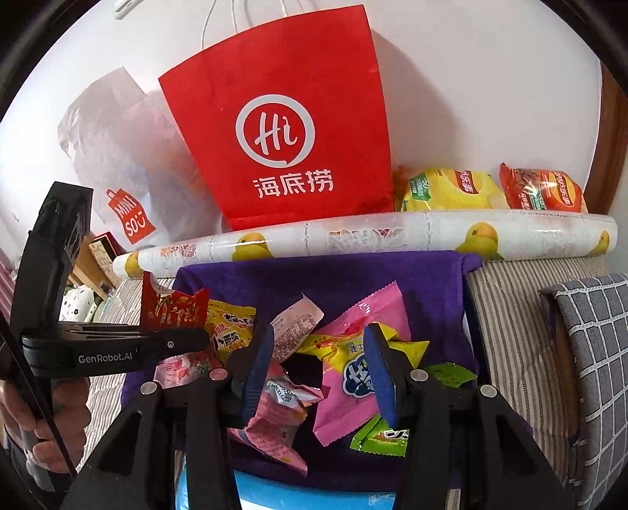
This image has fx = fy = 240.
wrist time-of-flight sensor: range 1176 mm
which one closer to camera, the white plastic bag seen at (130, 165) or the crumpled pink packet seen at (274, 427)?
The crumpled pink packet.
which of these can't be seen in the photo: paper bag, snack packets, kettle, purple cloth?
kettle
Estimate depth: the purple towel seen at (337, 274).
Around 24.6 centimeters.
Determine the distance from the white plastic bag seen at (130, 165) to the crumpled pink packet seen at (274, 427).
Around 32.9 centimeters.
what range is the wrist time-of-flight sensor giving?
1176 mm
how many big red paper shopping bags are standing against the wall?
just one
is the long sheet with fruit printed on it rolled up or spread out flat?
rolled up
Give me the difference in range between the mango-print roll seen at (392, 232) and the green packet seen at (380, 436), the first being farther.
Around 10.0 centimeters.
